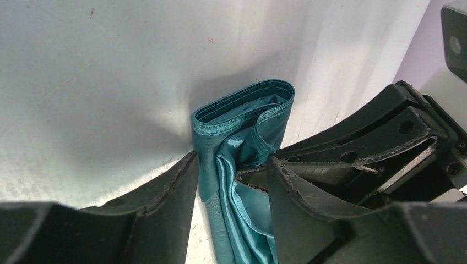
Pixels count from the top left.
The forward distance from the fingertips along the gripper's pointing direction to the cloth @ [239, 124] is 1.9 centimetres.
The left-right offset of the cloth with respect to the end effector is 0.5 centimetres to the right.
